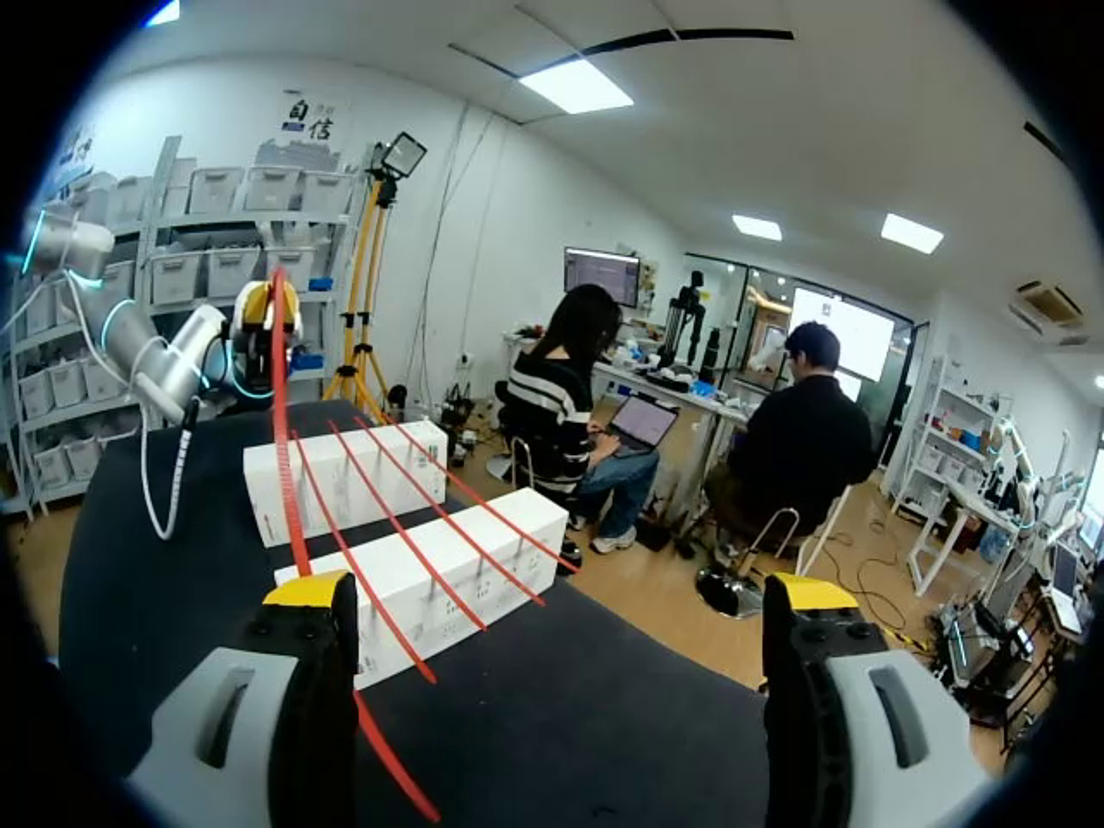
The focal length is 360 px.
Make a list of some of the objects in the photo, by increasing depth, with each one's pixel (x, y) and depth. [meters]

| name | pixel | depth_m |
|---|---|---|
| white rectangular box | [430, 621] | 0.256 |
| white rectangular box | [345, 494] | 0.385 |
| white rectangular box | [323, 192] | 1.269 |
| white rectangular box | [297, 261] | 1.287 |
| laptop | [640, 423] | 1.569 |
| computer monitor | [620, 275] | 2.296 |

